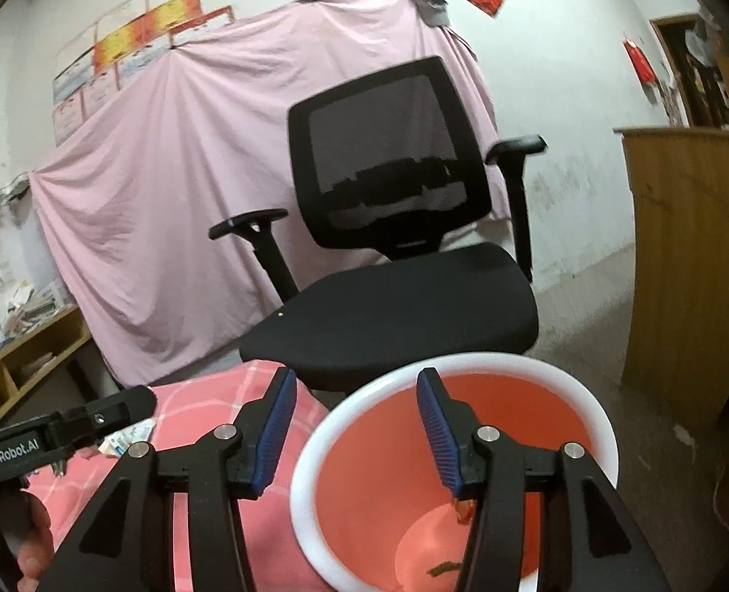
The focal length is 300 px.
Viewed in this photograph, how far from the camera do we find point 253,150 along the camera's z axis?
888 millimetres

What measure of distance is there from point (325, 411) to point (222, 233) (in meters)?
0.380

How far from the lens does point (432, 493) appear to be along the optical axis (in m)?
0.378

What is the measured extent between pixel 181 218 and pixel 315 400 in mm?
867

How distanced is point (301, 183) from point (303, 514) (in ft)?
2.349

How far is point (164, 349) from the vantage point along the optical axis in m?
0.999

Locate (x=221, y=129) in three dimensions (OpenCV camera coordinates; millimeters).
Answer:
(-483, -573, 841)

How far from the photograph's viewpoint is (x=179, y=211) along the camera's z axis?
0.894m

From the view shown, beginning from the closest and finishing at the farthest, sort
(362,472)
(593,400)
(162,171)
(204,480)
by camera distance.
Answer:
(204,480), (593,400), (362,472), (162,171)

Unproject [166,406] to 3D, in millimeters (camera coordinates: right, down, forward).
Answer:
(-240, 136, 295)

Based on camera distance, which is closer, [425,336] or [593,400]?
[593,400]

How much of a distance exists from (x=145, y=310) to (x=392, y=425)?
1.054 m

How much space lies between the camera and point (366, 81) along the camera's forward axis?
2.113 ft

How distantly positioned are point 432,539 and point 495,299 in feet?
1.247

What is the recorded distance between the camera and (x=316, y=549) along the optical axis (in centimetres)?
16.0

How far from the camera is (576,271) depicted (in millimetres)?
1350

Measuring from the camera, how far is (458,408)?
97 millimetres

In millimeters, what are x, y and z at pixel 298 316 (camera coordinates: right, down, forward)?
(-120, 38, 541)

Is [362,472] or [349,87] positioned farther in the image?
[349,87]

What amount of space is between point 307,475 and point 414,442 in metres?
0.149

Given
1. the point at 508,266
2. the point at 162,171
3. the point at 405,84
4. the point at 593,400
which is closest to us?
the point at 593,400

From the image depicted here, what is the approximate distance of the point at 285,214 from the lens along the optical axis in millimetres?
693

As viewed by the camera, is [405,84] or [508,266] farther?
[405,84]
